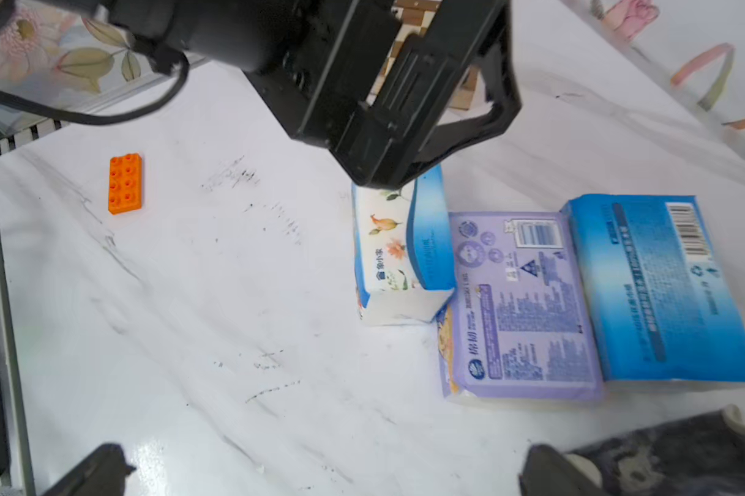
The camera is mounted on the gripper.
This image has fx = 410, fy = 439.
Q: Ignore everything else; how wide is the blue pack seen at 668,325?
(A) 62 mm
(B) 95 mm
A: B
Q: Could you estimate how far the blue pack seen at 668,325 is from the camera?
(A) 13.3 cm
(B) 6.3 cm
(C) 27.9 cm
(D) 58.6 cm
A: C
